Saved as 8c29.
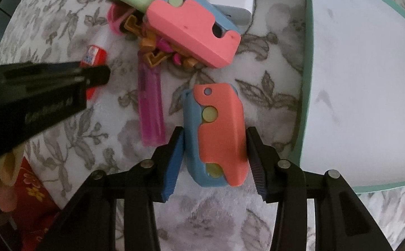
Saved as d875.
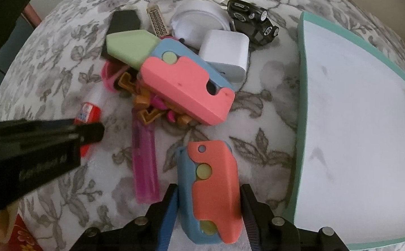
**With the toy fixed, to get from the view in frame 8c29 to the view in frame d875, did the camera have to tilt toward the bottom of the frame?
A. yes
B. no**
B

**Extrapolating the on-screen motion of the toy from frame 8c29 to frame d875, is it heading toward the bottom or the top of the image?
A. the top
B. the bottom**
B

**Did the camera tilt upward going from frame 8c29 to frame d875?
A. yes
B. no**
A

